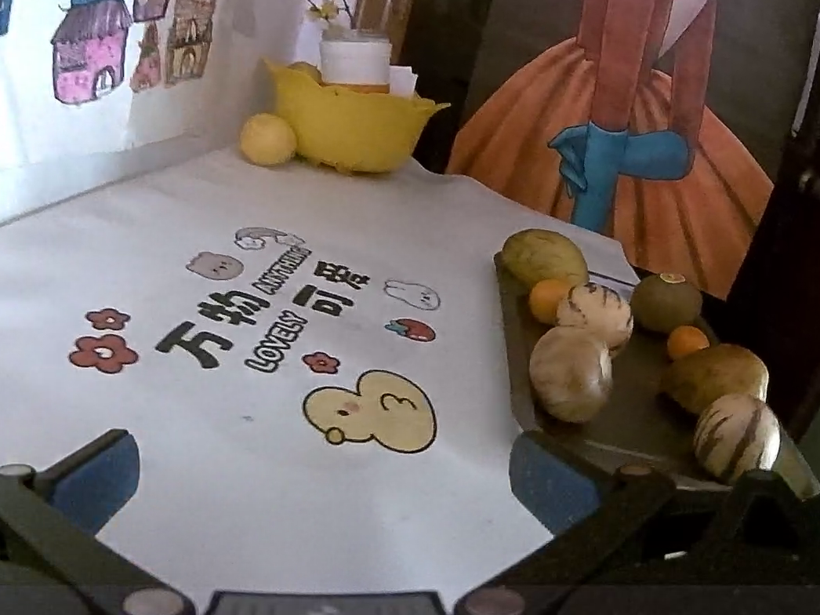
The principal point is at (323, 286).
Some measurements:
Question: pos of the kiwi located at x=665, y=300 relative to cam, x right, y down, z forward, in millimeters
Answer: (270, 5, 406)

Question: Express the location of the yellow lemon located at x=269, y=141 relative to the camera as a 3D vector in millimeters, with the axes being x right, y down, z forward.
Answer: (-57, -158, 587)

